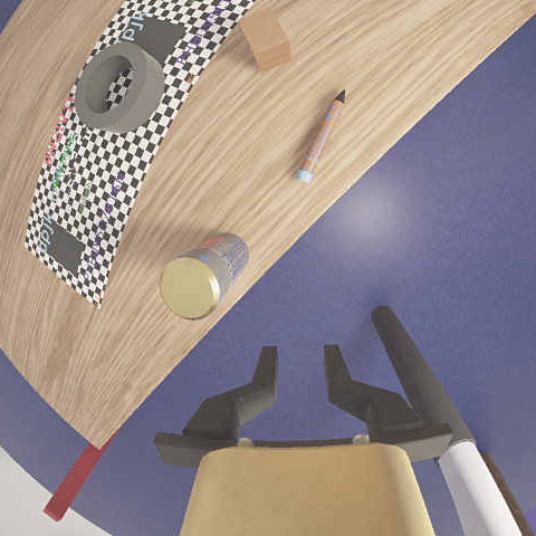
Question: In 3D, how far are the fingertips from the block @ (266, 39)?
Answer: 287 mm

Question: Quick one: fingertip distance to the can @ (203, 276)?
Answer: 109 mm

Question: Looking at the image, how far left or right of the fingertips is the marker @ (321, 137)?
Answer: 25 mm to the right

